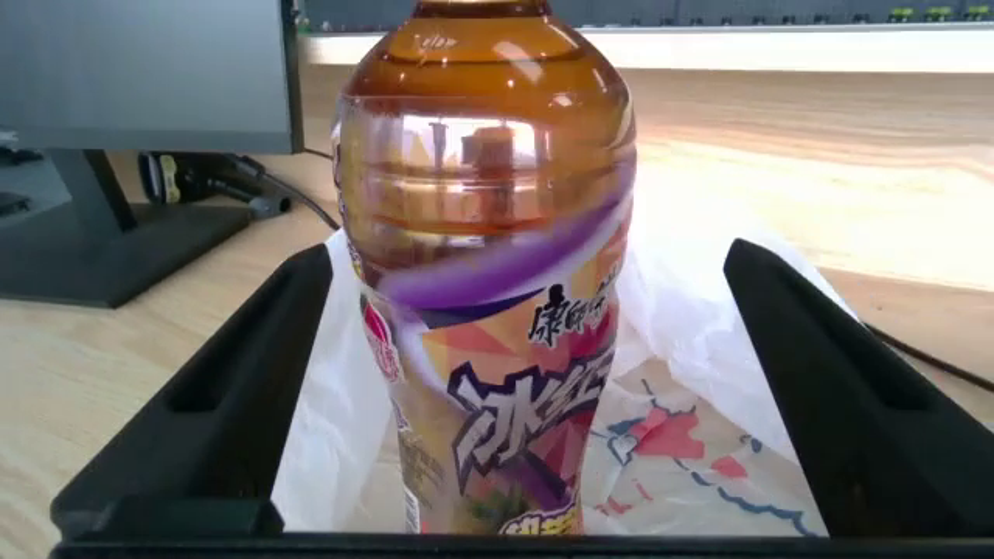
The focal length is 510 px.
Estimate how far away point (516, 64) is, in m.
0.090
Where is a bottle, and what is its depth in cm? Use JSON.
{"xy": [485, 170], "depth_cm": 8.8}
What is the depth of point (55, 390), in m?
0.316
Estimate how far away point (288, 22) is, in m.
0.357
